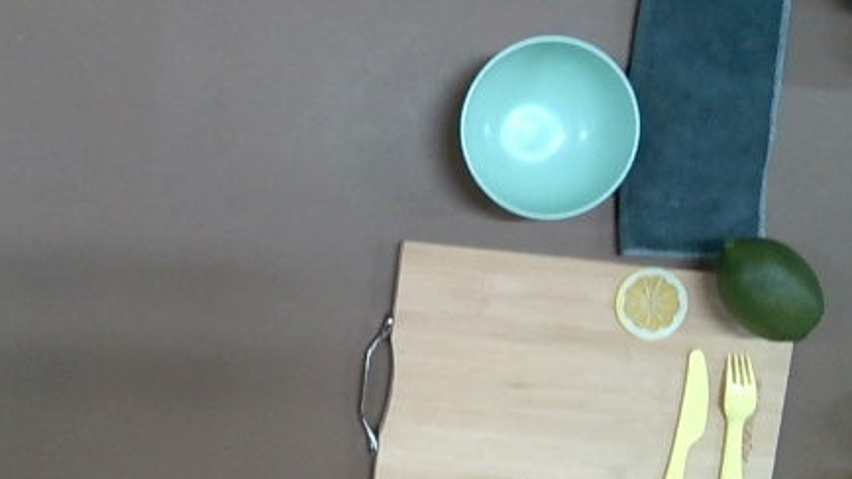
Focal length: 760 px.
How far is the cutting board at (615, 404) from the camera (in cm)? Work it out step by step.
Actual size ≈ 32.2 cm
Endpoints: (391, 383), (780, 420)
Size in pixels = sqrt((780 - 391)^2 + (420 - 383)^2) = 391 px
Depth = focal length * actual size / size in pixels = 760 * 32.2 / 391 = 62.6 cm
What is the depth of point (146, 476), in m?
0.623
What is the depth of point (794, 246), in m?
0.613
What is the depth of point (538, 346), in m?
0.607
